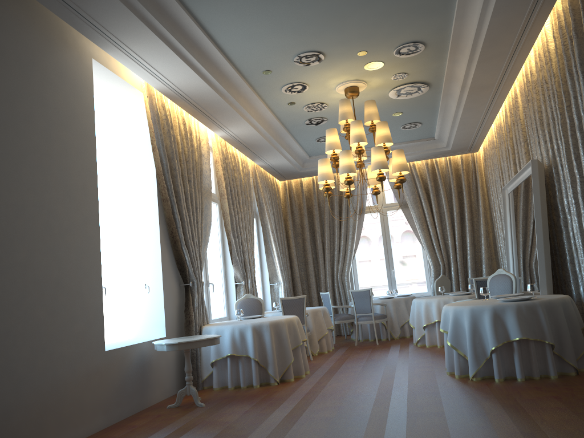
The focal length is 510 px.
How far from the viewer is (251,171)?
436 inches

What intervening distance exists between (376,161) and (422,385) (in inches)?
121

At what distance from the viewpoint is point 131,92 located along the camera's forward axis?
683 cm

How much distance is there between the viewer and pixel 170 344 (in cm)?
566

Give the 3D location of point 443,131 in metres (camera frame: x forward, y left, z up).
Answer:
(10.85, -3.25, 1.88)

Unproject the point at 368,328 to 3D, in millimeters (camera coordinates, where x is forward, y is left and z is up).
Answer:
(10717, -1625, -2326)

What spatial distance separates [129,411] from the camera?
5.63 m

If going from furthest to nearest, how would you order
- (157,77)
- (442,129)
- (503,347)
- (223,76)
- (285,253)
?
(285,253)
(442,129)
(223,76)
(157,77)
(503,347)

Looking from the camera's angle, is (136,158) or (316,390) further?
(136,158)

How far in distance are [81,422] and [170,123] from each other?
420 cm

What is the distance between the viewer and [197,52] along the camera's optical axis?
6.25 meters

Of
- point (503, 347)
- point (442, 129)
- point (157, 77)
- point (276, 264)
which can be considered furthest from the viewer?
point (276, 264)

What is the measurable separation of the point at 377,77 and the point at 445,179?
5.41 metres

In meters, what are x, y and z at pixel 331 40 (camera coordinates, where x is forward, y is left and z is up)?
(6.48, -0.50, 2.29)

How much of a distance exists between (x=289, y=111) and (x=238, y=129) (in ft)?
3.12

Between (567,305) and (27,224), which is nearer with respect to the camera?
(27,224)

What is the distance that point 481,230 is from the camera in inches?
469

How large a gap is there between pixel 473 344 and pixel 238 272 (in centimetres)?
480

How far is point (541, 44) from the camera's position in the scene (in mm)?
6783

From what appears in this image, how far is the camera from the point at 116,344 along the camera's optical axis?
611cm

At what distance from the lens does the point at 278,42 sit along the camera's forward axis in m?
6.40

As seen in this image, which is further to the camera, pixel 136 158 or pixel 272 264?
pixel 272 264

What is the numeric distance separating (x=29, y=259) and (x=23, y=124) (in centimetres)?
123
